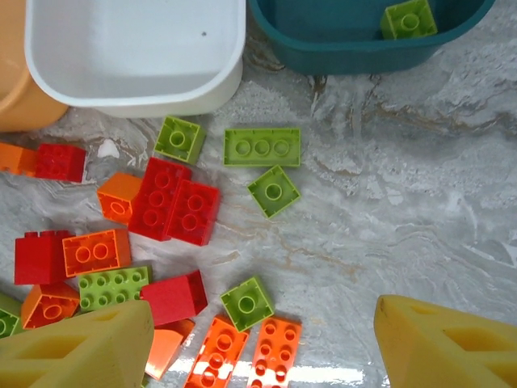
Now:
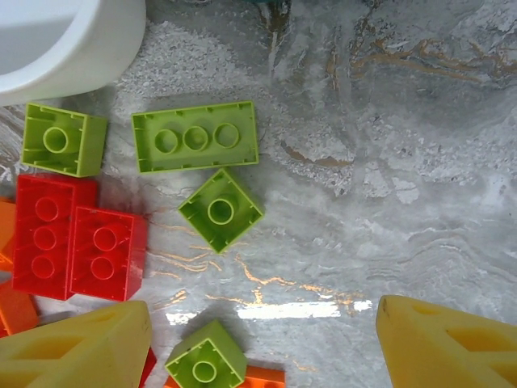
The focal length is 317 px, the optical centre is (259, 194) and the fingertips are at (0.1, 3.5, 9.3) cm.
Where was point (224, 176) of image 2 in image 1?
[278, 169]
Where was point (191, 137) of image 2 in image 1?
[259, 147]
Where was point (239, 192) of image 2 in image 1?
[286, 180]
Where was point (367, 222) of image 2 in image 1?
[368, 215]
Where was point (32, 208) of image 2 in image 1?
[153, 179]
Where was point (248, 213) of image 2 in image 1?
[290, 194]
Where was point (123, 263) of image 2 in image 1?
[202, 222]
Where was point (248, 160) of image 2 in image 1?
[293, 163]
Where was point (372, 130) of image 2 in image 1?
[373, 155]
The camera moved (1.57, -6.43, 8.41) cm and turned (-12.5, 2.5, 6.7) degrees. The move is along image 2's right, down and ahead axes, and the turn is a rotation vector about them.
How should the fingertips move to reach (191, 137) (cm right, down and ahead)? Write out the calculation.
In image 1: (259, 147)
Lens distortion: small
Corrected for the turn = (259, 147) rotated by (12.5, -2.5, -6.7) degrees = (235, 74)
Disparity in y = 74 - 137 = -63 px
Pixels from centre = 74 - 194 = -120 px
Depth = (focal length · move down - pixels from centre · move ahead) / disparity = (317 · (-6.43) - (-120) · 8.41) / (-63) = (-2038.31 - (-1009.2)) / (-63) = -1029.11 / (-63) = 16.3 cm
Right of the camera = (x - centre x) · depth / focal length = (191 - 259) · 16.3 / 317 = -3.5 cm
Down from the camera = (y - centre y) · depth / focal length = (137 - 194) · 16.3 / 317 = -2.9 cm
Offset = (right, down, depth) - fingertips = (-3.5, -2.9, 16.3) - (0.1, 3.5, 9.3) = (-3.6, -6.4, 7.0) cm
Would closing now pinch that exact spot? no
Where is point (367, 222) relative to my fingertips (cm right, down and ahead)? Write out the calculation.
In image 1: (368, 215)
Lens distortion: small
Corrected for the turn = (368, 215) rotated by (12.5, -2.5, -6.7) degrees = (352, 134)
Disparity in y = 134 - 222 = -88 px
Pixels from centre = 134 - 194 = -60 px
Depth = (focal length · move down - pixels from centre · move ahead) / disparity = (317 · (-6.43) - (-60) · 8.41) / (-88) = (-2038.31 - (-504.6)) / (-88) = -1533.71 / (-88) = 17.4 cm
Right of the camera = (x - centre x) · depth / focal length = (367 - 259) · 17.4 / 317 = 5.9 cm
Down from the camera = (y - centre y) · depth / focal length = (222 - 194) · 17.4 / 317 = 1.5 cm
Offset = (right, down, depth) - fingertips = (5.9, 1.5, 17.4) - (0.1, 3.5, 9.3) = (5.8, -2.0, 8.1) cm
Would closing now pinch that exact spot? no
